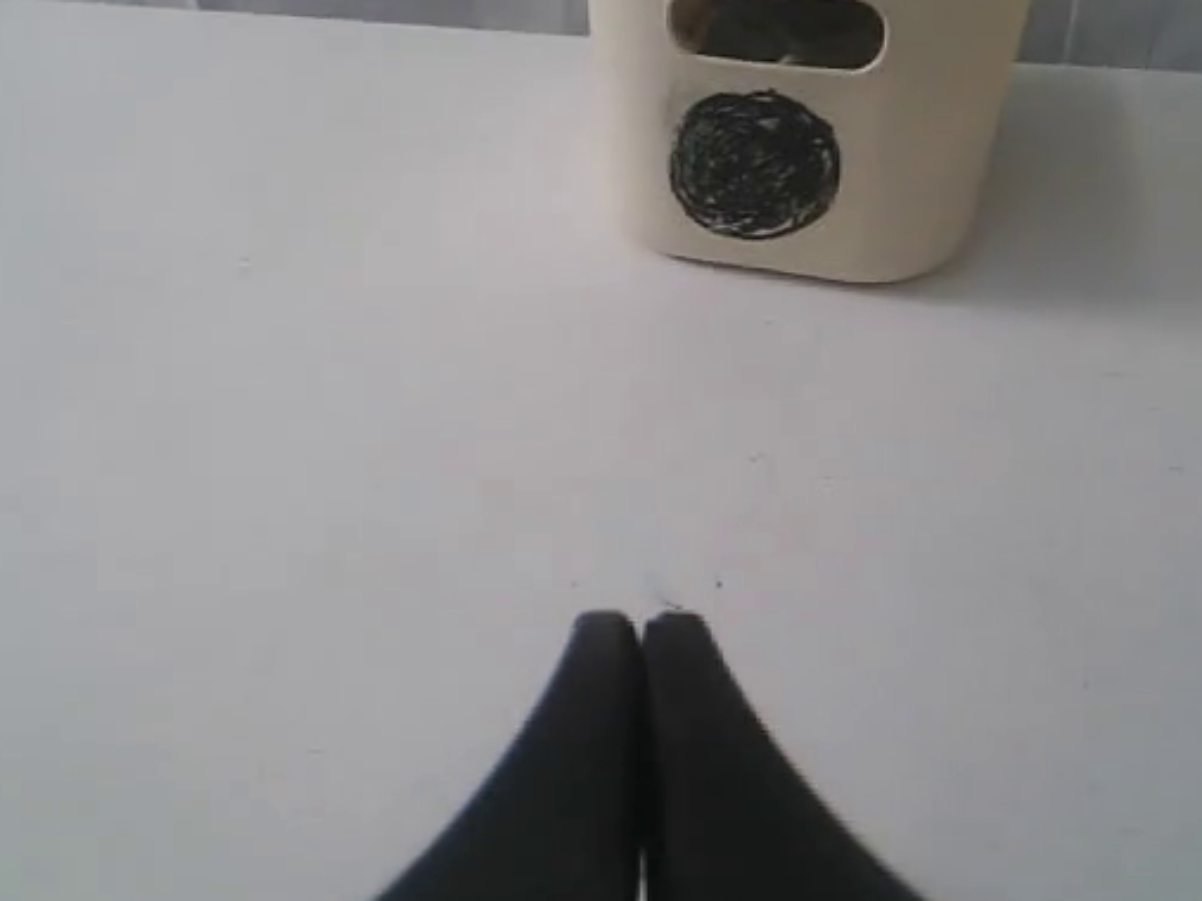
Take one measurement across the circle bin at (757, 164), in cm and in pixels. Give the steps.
Actual size ~ 15.0 cm
Edges: (601, 75), (1008, 75)
Size in pixels = 1008 - 601 = 407 px
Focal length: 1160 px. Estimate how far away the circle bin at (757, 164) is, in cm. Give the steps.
Distance from the camera = focal length * actual size / size in pixels = 1160 * 15.0 / 407 = 42.8 cm
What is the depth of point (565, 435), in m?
0.411
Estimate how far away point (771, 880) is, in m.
0.072
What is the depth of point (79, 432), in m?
0.407
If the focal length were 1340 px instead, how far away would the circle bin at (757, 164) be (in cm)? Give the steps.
Distance from the camera = focal length * actual size / size in pixels = 1340 * 15.0 / 407 = 49.4 cm
